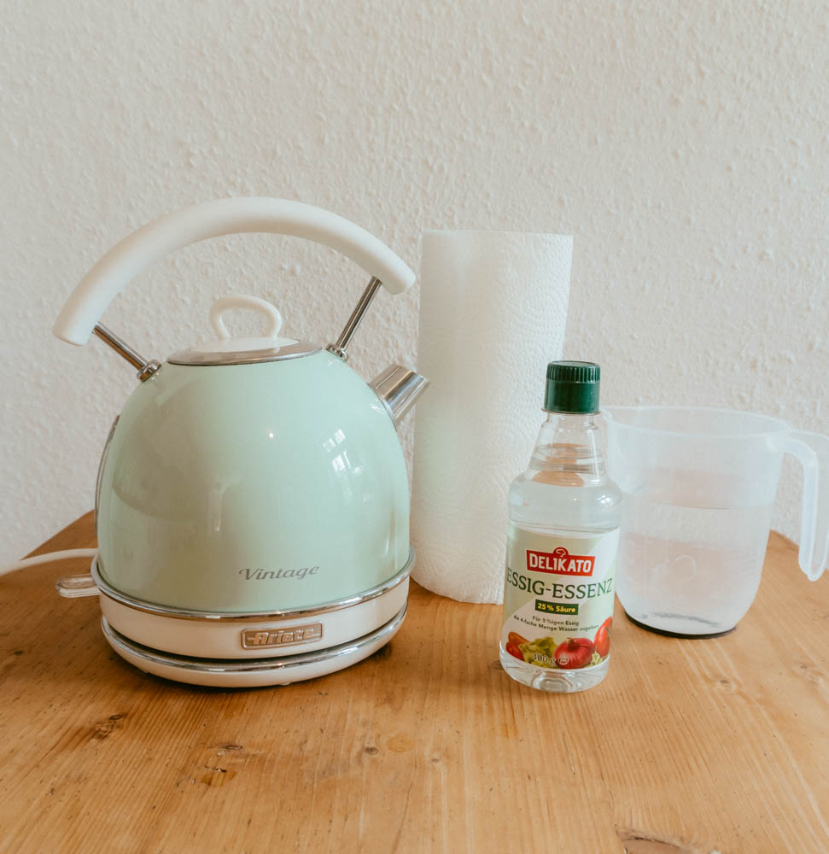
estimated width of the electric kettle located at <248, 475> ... 16.9 centimetres
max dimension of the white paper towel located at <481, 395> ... 23.8 centimetres
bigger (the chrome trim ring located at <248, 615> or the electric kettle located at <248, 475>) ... The electric kettle
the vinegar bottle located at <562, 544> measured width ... 6.0 centimetres
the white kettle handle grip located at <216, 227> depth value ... 64.4 centimetres
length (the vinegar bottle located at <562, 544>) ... 18.4 centimetres
